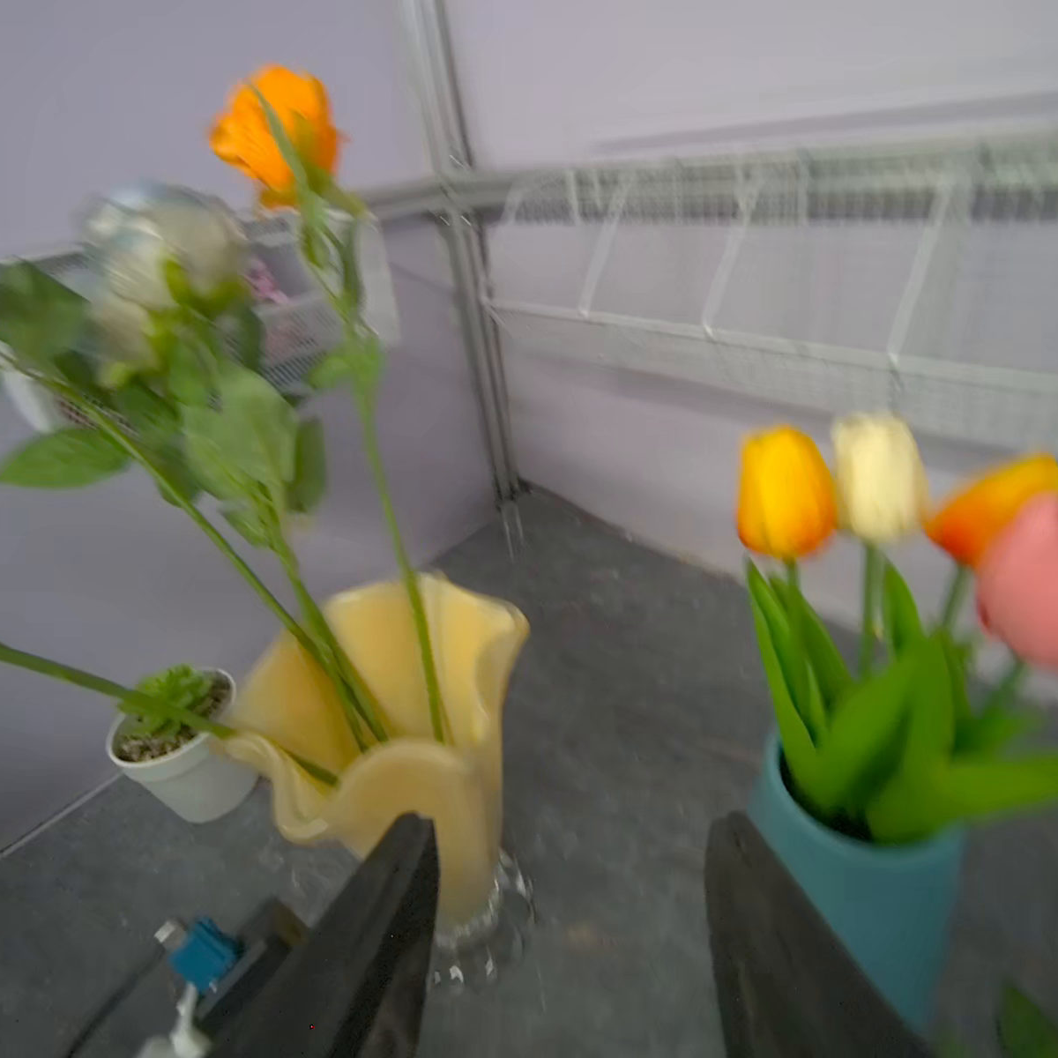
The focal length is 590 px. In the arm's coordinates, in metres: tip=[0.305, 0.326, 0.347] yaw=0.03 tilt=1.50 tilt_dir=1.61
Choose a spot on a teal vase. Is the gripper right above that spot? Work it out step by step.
Teal vase: pixel (860, 881)
Going straight down, the gripper lands: below the image
Error right in the image ≈ 0.089 m
Error up in the image ≈ 0.061 m
Image right, in the arm's axes = (cos(yaw), sin(yaw)) = (cos(0.03), sin(0.03)) = (1.000, 0.030)
Image up, in the arm's axes = (-sin(yaw), cos(yaw)) = (-0.030, 1.000)
Move = error right · image right + error up · image up = 0.089 · (1.000, 0.030) + 0.061 · (-0.030, 1.000) = (0.087, 0.064) m
Target = tip + move = (0.305, 0.326) + (0.087, 0.064) = (0.392, 0.390) m
Length of the move = √(0.087² + 0.064²) = 0.108 m
Lined up (within 0.02 m)? 0.108 ≥ 0.02, so no
